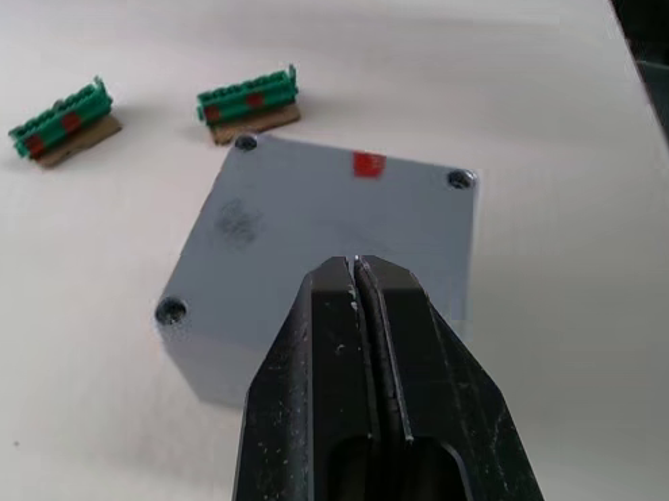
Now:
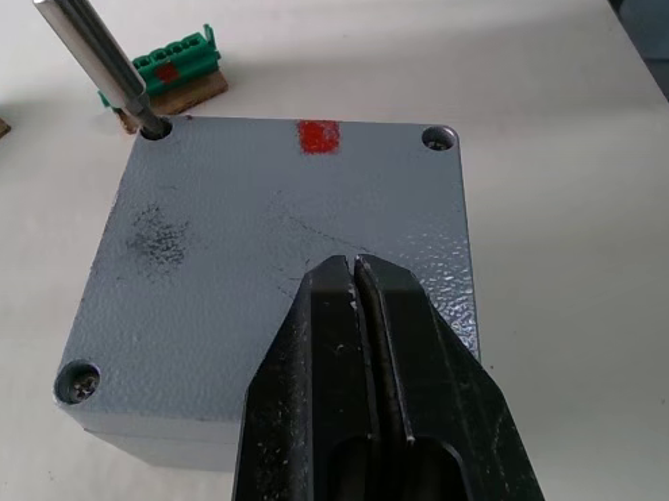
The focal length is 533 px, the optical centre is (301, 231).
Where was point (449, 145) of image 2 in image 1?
[468, 185]
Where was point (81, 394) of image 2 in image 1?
[171, 322]
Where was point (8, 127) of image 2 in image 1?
[120, 127]
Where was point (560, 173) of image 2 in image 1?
[573, 224]
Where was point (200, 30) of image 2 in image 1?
[285, 69]
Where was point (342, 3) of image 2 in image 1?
[407, 58]
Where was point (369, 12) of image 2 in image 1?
[429, 69]
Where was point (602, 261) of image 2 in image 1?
[597, 301]
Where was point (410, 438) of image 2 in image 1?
on the gripper
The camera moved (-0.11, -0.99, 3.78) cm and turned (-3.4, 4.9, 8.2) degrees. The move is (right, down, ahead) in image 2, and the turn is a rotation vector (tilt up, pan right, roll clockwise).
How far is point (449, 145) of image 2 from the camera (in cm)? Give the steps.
Same point in image 1: (468, 185)
Lens distortion: small
With the camera's turn undone = (468, 185) rotated by (3.4, -4.9, -8.2) degrees = (410, 135)
Parallax in x = 410 − 449 = -39 px
Pixels from centre = 410 − 301 = 109 px
Depth = (focal length × move right − pixels from centre × move ahead) / parallax = (533 × (-0.11) − 109 × 3.78) / (-39) = (-58.63 − 412.02) / (-39) = -470.65 / (-39) = 12.1 cm
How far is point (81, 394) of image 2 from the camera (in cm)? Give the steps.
Same point in image 1: (171, 322)
Lens distortion: small
With the camera's turn undone = (171, 322) rotated by (3.4, -4.9, -8.2) degrees = (136, 313)
Parallax in y = 313 − 394 = -81 px
Pixels from centre = 313 − 231 = 82 px
Depth = (focal length × move down − pixels from centre × move ahead) / parallax = (533 × (-0.99) − 82 × 3.78) / (-81) = (-527.67 − 309.96) / (-81) = -837.63 / (-81) = 10.3 cm
